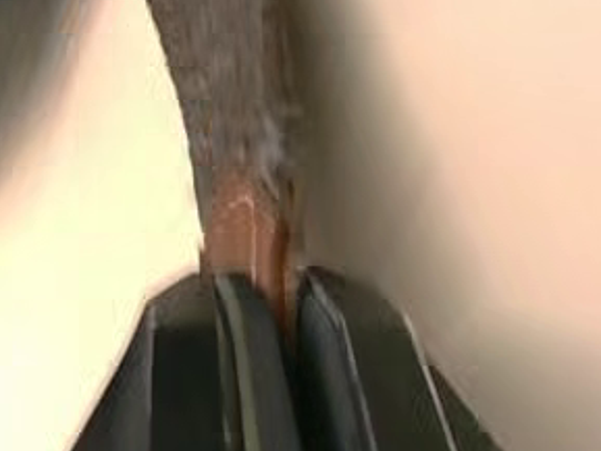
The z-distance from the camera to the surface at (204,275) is 8.1 centimetres.
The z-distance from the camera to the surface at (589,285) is 9.2 centimetres.
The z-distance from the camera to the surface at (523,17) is 9.3 centimetres.
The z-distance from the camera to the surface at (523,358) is 9.7 centimetres.
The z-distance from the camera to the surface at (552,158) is 9.3 centimetres.
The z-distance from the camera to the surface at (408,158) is 10.2 centimetres.
